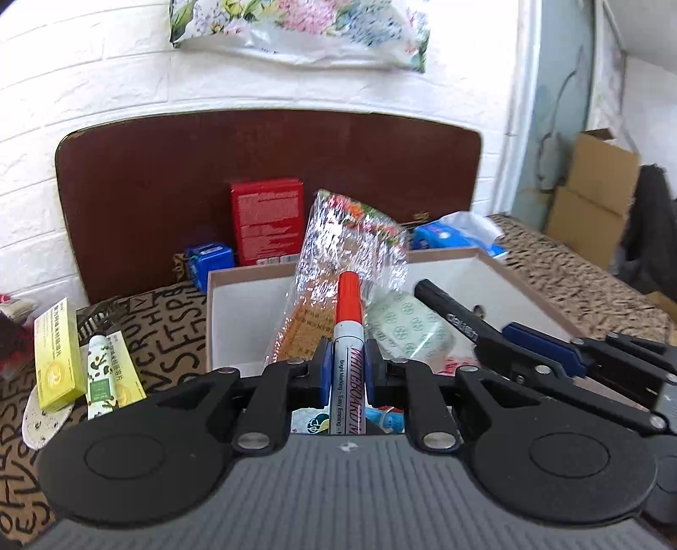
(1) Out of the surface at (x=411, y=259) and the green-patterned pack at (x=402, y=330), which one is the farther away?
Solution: surface at (x=411, y=259)
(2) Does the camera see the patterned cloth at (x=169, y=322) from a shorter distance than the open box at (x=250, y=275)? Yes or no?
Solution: no
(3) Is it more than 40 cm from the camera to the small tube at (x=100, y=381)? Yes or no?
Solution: no
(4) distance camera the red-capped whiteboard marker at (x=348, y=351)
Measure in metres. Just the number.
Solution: 0.13
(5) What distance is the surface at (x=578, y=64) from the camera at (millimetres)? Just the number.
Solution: 882
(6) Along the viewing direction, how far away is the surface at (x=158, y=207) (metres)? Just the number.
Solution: 0.37
